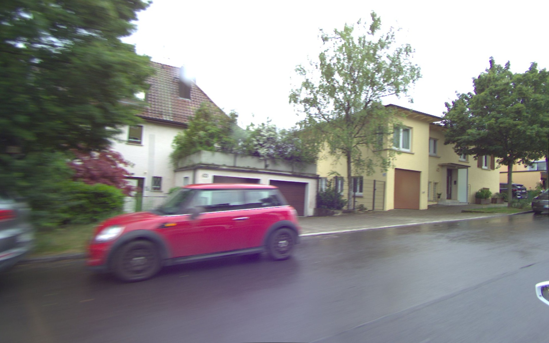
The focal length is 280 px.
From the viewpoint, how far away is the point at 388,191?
16.3 metres

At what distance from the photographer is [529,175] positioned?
26016 mm

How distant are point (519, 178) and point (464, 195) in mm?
11649

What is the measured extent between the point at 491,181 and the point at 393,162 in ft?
42.6

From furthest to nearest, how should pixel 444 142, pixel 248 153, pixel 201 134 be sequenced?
1. pixel 444 142
2. pixel 248 153
3. pixel 201 134

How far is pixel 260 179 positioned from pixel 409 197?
373 inches

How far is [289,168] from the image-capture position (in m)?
15.2

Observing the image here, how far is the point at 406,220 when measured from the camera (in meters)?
10.3

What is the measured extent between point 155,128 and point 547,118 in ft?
69.9

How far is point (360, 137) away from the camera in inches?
604

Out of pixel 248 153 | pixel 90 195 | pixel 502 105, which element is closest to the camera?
pixel 90 195

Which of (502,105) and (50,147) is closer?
(50,147)

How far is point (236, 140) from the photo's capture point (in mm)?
13615

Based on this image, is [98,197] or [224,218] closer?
[224,218]

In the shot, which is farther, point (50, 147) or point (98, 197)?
point (98, 197)

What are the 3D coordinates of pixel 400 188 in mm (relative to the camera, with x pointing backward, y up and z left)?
(-16809, -878, -7412)

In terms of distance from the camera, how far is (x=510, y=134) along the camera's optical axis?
1642 cm

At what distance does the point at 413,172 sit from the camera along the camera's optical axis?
57.3ft

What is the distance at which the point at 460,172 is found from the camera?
67.6ft

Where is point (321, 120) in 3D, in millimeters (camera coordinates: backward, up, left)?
(-17875, 3255, -2872)

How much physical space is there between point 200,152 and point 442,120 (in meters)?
14.9

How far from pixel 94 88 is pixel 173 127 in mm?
12411

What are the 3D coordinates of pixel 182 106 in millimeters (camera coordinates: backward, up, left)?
(-19081, 4346, 6395)
